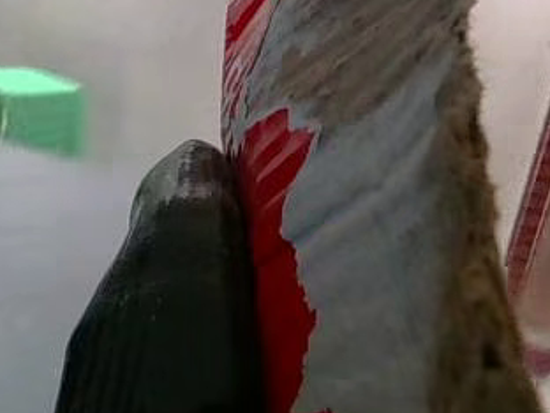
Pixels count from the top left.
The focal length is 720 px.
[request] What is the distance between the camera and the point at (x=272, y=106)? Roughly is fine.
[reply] 0.08 meters
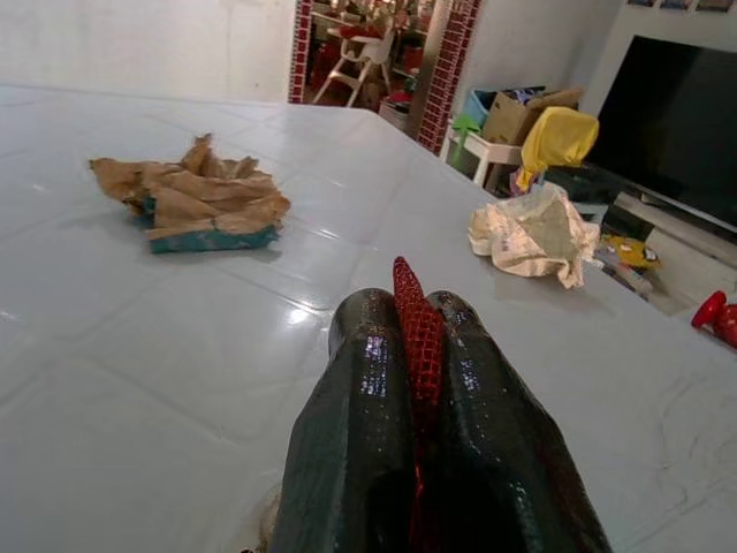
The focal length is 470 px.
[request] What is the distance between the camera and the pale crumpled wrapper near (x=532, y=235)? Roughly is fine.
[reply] 0.44 meters
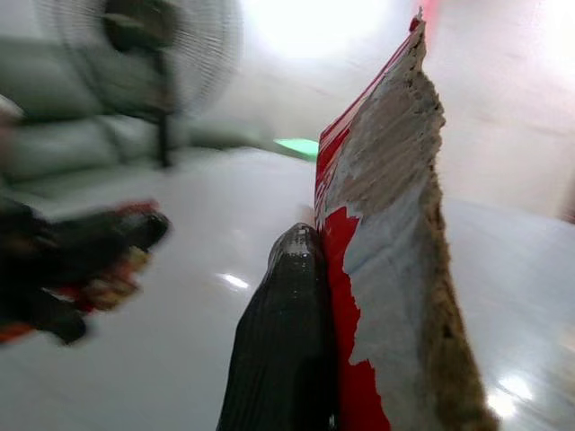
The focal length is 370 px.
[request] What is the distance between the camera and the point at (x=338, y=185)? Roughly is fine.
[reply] 0.09 meters
